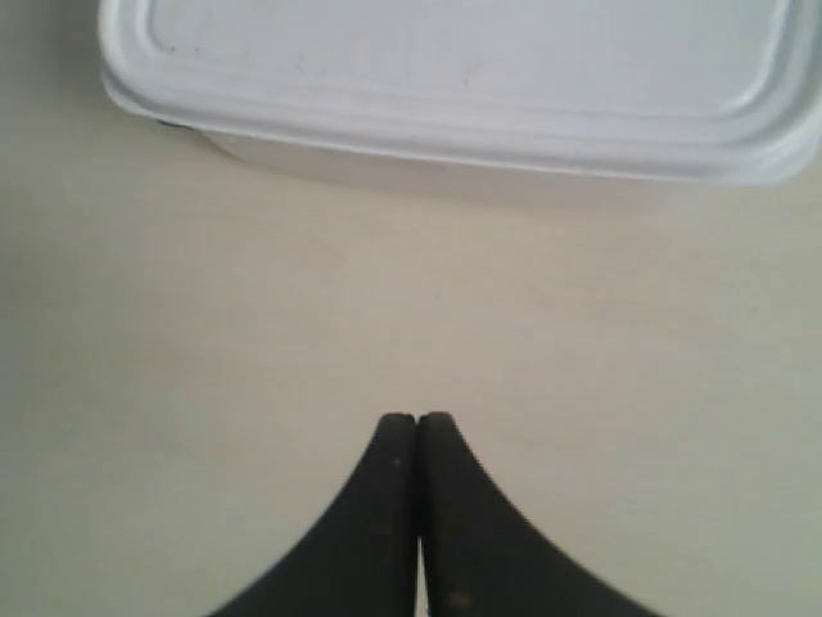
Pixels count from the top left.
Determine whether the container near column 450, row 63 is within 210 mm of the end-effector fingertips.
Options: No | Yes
Yes

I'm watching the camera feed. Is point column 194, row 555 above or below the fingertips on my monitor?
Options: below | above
below

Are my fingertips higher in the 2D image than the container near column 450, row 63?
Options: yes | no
no

